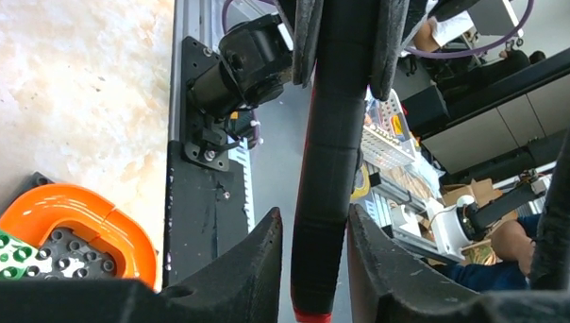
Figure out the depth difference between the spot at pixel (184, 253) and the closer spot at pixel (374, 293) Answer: 35.1 cm
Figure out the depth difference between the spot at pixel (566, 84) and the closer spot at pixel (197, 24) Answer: 305.1 cm
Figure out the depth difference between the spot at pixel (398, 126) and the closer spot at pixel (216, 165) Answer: 47.9 cm
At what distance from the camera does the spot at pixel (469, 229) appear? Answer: 99.6 cm
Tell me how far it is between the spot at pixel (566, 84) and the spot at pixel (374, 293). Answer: 454.9 cm
